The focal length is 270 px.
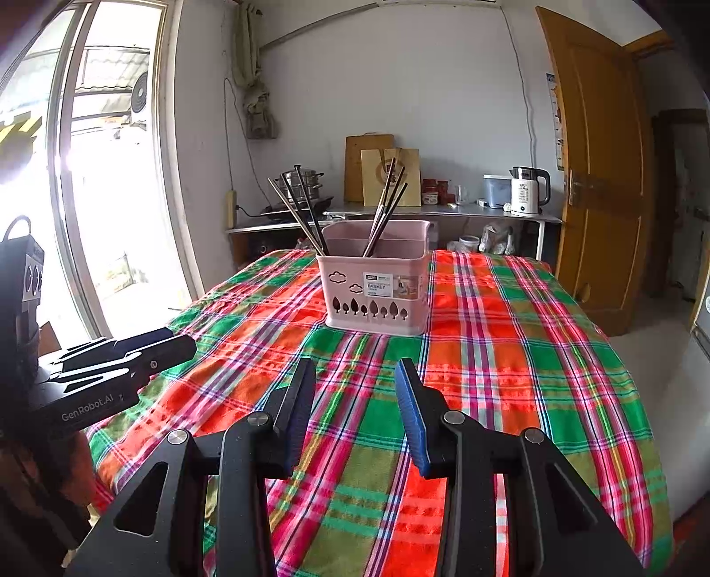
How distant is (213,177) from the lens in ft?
4.34

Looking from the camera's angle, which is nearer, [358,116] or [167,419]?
[167,419]

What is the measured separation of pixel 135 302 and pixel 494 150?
11.924 feet

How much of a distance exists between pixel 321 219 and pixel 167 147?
0.98 m

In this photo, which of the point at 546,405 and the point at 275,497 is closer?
the point at 275,497

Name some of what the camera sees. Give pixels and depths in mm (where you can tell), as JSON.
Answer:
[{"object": "paper bag", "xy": [410, 189]}, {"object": "wooden door", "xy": [595, 178]}, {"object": "white electric kettle", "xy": [528, 189], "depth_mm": 999}, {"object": "glass door", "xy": [102, 178]}, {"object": "steel counter", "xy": [444, 211], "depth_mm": 1229}]

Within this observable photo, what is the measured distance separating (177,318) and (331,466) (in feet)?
1.43

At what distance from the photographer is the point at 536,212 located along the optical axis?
104.4 cm

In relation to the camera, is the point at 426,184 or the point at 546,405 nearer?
the point at 546,405

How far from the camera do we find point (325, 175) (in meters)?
1.69

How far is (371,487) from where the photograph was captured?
0.590 ft

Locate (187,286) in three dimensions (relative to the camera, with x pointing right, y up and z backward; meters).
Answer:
(-0.958, 0.064, -1.371)

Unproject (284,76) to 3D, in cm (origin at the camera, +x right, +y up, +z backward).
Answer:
(-48.1, 156.2, -140.6)

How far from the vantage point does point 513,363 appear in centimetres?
28.2

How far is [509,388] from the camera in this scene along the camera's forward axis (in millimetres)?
251

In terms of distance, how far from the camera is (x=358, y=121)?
4.875 feet

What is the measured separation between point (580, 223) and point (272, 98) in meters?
2.08

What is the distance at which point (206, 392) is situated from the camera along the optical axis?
0.936 ft
